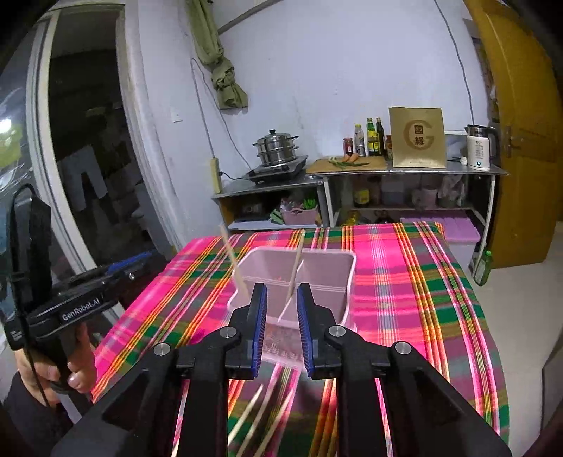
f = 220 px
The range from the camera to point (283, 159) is 49.7 inches.
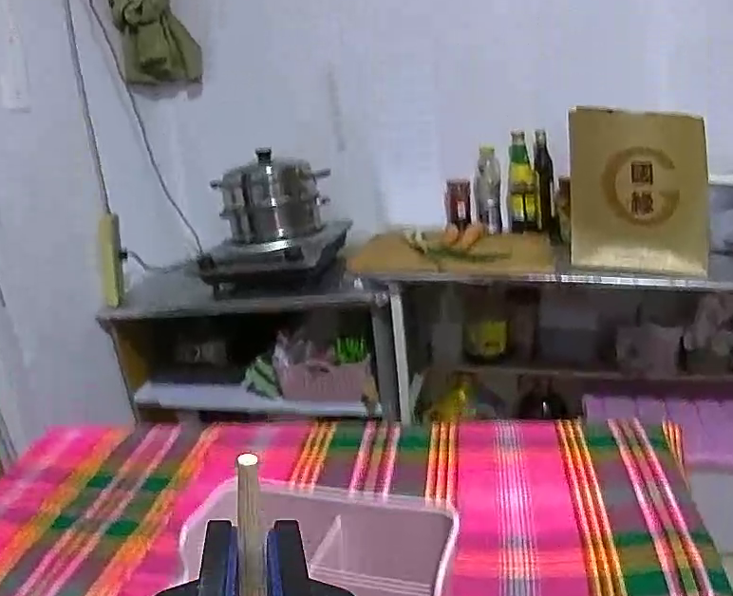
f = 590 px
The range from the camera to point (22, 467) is 24.3 inches.
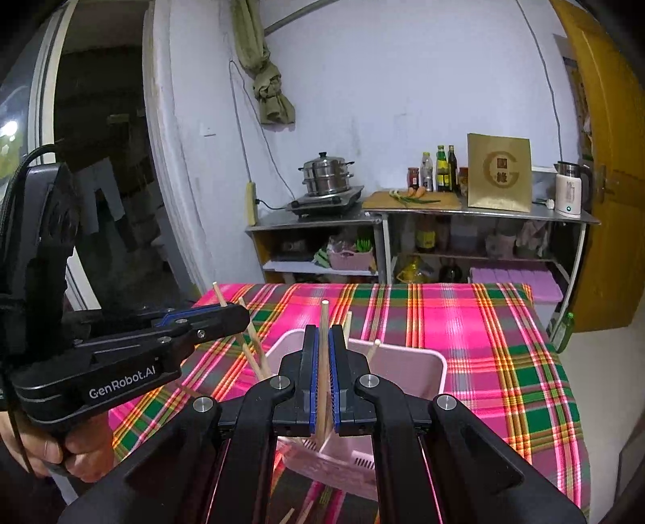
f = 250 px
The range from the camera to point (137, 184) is 84.2 inches.
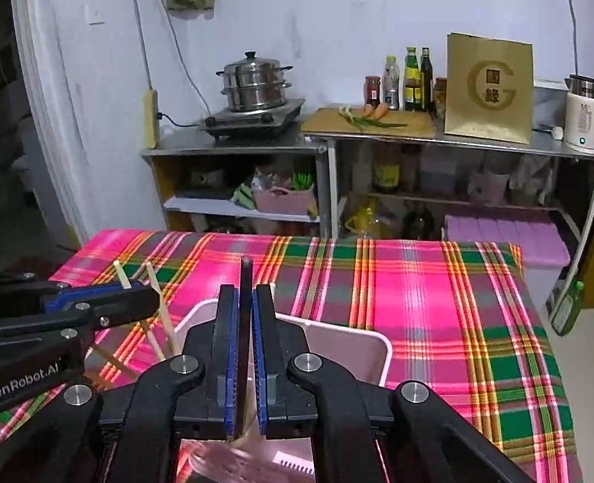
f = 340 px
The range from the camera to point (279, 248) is 22.0 inches.
